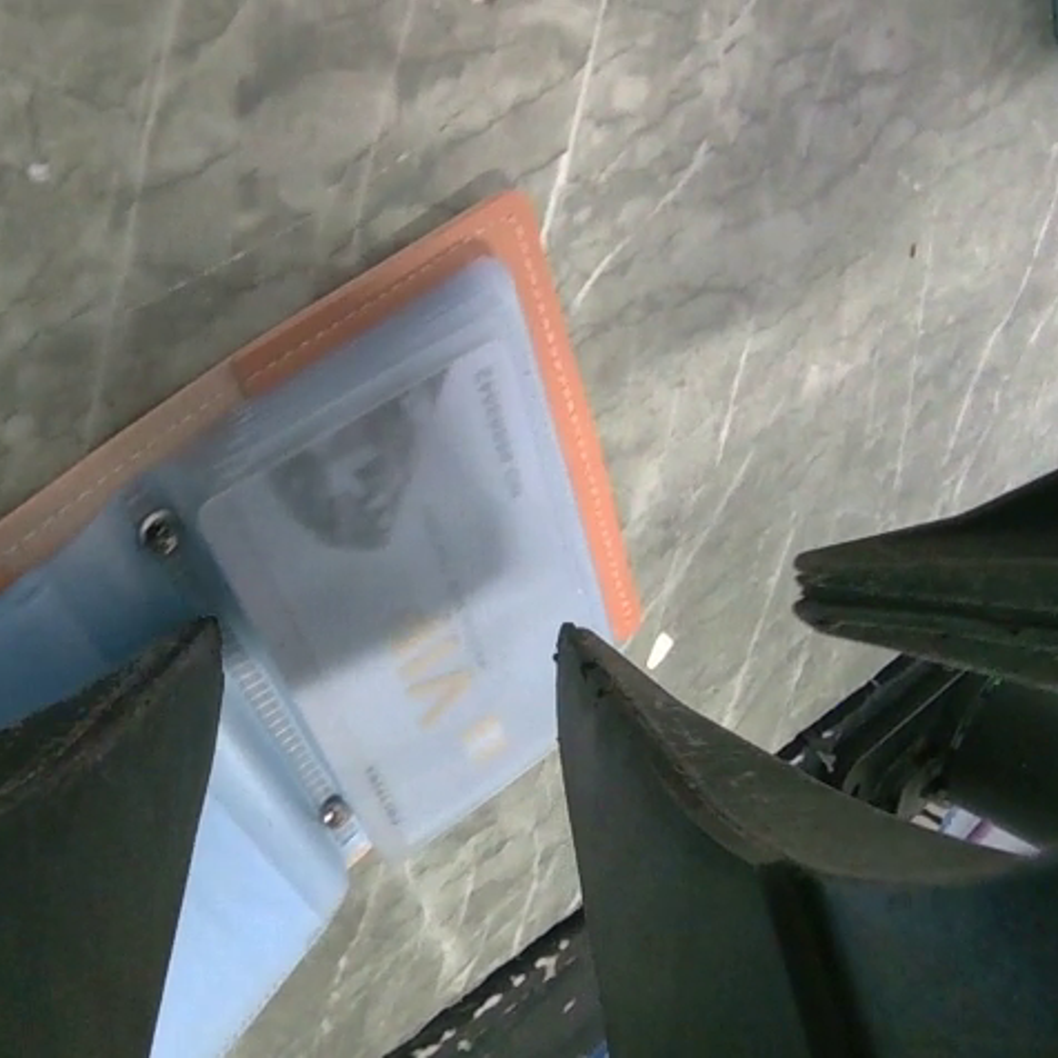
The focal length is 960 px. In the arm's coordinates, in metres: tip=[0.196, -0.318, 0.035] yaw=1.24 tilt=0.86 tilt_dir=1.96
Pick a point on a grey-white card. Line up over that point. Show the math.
Grey-white card: at (396, 576)
Where the gripper would land: (352, 624)
Error right in the picture ≈ 0.008 m
Error up in the picture ≈ 0.007 m
Picture right, in the arm's axes = (cos(yaw), sin(yaw)) = (cos(1.24), sin(1.24)) = (0.325, 0.946)
Picture up, in the arm's axes = (-sin(yaw), cos(yaw)) = (-0.946, 0.325)
Move = error right × picture right + error up × picture up = 0.008 × (0.325, 0.946) + 0.007 × (-0.946, 0.325) = (-0.004, 0.010) m
Target = tip + move = (0.196, -0.318) + (-0.004, 0.010) = (0.192, -0.308) m
Distance to move = √((-0.004)² + 0.010²) = 0.011 m
Lined up already (within 0.02 m)? 0.011 < 0.02, so yes
